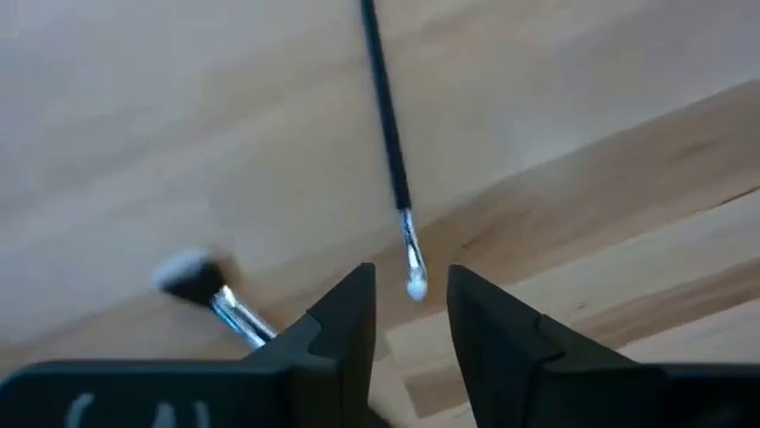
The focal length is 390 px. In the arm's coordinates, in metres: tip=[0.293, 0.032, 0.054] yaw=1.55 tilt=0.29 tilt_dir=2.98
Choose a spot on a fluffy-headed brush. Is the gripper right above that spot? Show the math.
Fluffy-headed brush: at (190, 276)
Spot straight below the gripper: (402, 254)
Gap right in the picture ≈ -0.087 m
Gap up in the picture ≈ -0.008 m
Picture right, in the arm's axes = (cos(yaw), sin(yaw)) = (cos(1.55), sin(1.55)) = (0.021, 1.000)
Picture up, in the arm's axes = (-sin(yaw), cos(yaw)) = (-1.000, 0.021)
Move = gap right * picture right + gap up * picture up = -0.087 * (0.021, 1.000) + (-0.008) * (-1.000, 0.021) = (0.006, -0.087) m
Goal = tip + move = (0.293, 0.032) + (0.006, -0.087) = (0.299, -0.055) m
Distance to move = sqrt(0.006^2 + (-0.087)^2) = 0.087 m
Lined up (within 0.02 m)? 0.087 >= 0.02, so no
